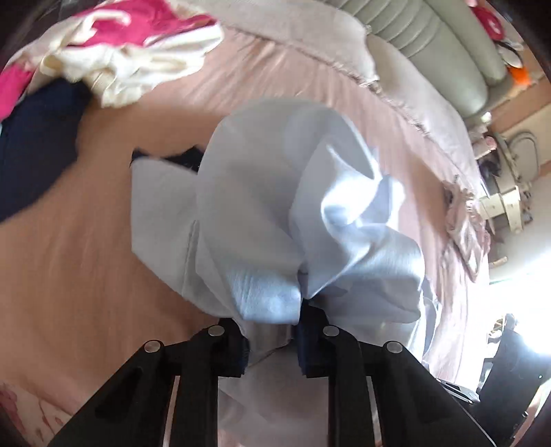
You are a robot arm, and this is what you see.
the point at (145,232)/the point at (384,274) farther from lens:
the point at (145,232)
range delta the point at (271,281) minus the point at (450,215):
-0.245 meters
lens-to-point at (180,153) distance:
0.155 meters
